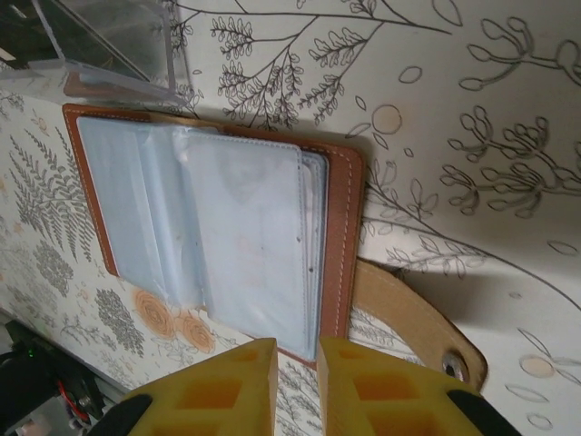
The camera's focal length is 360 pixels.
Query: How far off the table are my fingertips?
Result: 4.8 cm
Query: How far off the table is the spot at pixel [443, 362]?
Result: 1.8 cm
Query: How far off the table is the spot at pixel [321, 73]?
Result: 0.0 cm
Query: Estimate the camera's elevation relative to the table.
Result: 10.6 cm
